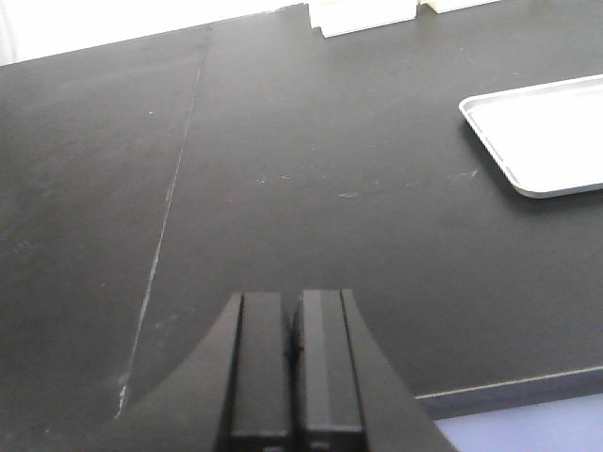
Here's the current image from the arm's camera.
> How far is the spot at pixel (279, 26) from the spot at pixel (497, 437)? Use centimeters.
It comes to 66.1 cm.
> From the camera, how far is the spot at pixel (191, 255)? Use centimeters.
I'd say 33.7 cm.
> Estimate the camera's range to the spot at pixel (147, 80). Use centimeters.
65.0 cm, roughly.
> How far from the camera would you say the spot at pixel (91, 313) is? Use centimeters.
Approximately 31.0 cm.
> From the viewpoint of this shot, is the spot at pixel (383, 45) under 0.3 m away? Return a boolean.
False
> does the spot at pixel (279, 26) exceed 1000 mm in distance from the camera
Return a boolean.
False
